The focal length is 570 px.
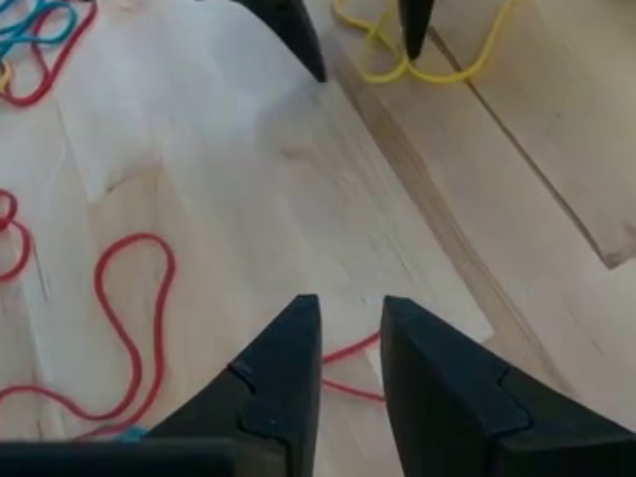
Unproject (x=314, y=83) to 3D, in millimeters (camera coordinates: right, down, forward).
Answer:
(-2, -70, 258)

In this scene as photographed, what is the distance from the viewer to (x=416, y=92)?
0.790ft

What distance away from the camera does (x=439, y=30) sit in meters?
0.247

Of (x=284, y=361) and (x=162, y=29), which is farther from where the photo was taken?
(x=162, y=29)

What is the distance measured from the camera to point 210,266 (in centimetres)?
24.4

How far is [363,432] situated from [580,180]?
12.0 centimetres

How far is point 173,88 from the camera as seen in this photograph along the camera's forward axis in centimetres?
28.1

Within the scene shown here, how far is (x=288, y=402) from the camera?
0.219 ft

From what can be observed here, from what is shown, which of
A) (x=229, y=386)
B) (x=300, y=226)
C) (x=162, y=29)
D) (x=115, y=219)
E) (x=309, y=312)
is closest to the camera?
(x=229, y=386)

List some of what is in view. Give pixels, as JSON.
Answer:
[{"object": "twisted yellow rubber band", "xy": [439, 78]}]

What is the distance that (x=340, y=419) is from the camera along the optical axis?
208 millimetres

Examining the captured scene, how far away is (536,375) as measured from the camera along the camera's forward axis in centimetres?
19.4

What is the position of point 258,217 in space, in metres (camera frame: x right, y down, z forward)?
(-0.026, -0.009, 0.245)

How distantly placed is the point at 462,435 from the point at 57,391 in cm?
22.4

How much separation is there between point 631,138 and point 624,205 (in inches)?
1.04

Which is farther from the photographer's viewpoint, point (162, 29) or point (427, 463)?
point (162, 29)

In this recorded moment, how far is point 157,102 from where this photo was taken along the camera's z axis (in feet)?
0.924

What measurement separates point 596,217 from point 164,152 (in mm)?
186
